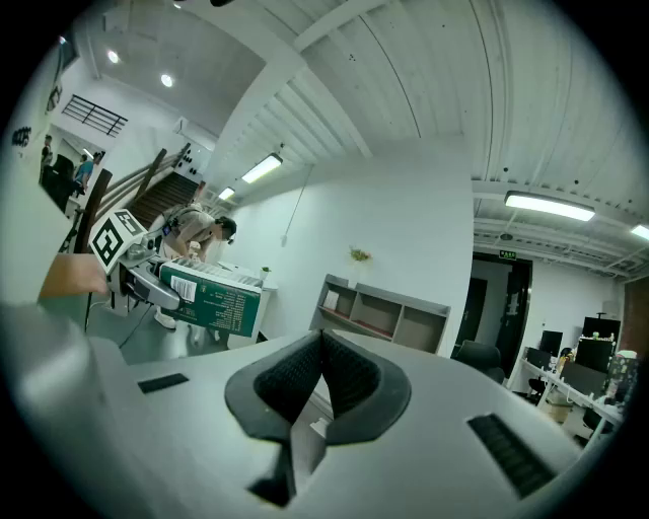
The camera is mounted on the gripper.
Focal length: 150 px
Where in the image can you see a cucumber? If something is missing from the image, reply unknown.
unknown
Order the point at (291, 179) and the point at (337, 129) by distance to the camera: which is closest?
point at (337, 129)
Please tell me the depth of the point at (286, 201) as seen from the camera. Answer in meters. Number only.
2.54
